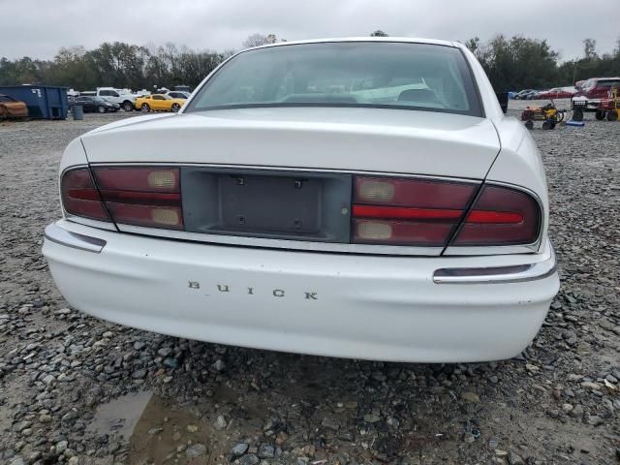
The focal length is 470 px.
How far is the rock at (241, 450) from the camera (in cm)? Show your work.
Opposite edges: (231, 450), (248, 450)
Real span ≈ 6.0 cm
Apparent span = 248 − 231 = 17 px
Distance = focal length × real span ÷ apparent span = 470 × 6.0 ÷ 17 = 165.9 cm
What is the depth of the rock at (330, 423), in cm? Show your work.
Opposite edges: (321, 421), (339, 427)
Real span ≈ 7.3 cm
Apparent span = √((339 − 321)² + (427 − 421)²) = 19 px
Distance = focal length × real span ÷ apparent span = 470 × 7.3 ÷ 19 = 180.6 cm
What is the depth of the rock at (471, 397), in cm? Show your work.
Opposite edges: (461, 396), (479, 398)
Real span ≈ 7.5 cm
Apparent span = √((479 − 461)² + (398 − 396)²) = 18 px
Distance = focal length × real span ÷ apparent span = 470 × 7.5 ÷ 18 = 195.8 cm
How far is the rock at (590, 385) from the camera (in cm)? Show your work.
Opposite edges: (581, 382), (600, 387)
Real span ≈ 8.6 cm
Apparent span = √((600 − 581)² + (387 − 382)²) = 20 px
Distance = focal length × real span ÷ apparent span = 470 × 8.6 ÷ 20 = 202.1 cm
